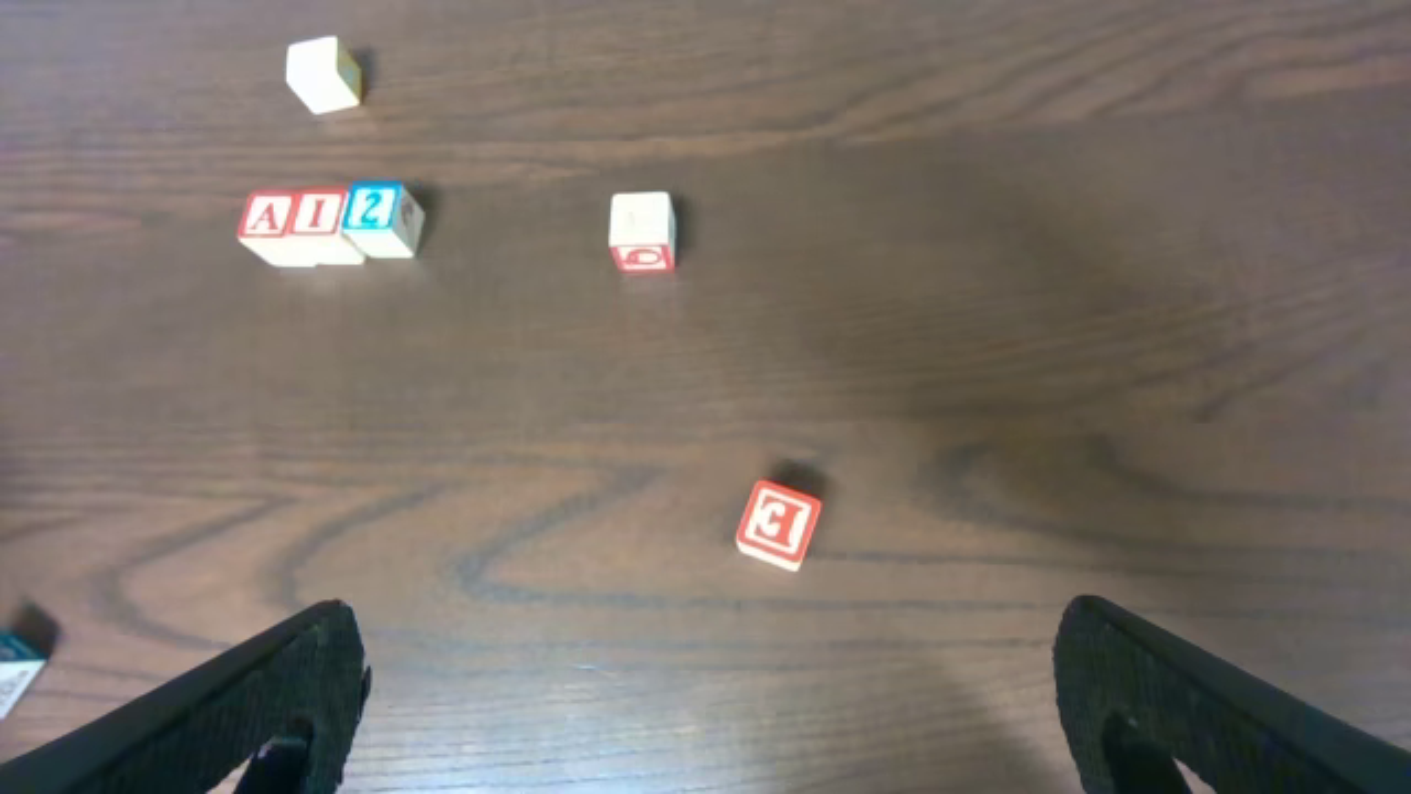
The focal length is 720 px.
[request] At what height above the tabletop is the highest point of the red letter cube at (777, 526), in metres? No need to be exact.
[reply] It reaches 0.03 m.
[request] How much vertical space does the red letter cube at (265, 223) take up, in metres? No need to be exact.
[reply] I'd say 0.03 m.
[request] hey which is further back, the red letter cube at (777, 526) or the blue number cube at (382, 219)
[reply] Looks like the blue number cube.
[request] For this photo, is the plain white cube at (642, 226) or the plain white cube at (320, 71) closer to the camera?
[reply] The plain white cube at (642, 226) sits closer.
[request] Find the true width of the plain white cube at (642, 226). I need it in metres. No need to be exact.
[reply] 0.03 m wide.
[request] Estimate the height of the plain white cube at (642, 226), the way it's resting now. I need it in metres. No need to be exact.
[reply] I'd say 0.03 m.
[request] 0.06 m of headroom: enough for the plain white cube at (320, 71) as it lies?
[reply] Yes.
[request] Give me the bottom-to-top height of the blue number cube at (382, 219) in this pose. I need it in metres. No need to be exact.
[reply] It stands 0.03 m high.
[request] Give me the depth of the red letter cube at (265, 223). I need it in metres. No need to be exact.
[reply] Somewhere near 0.39 m.
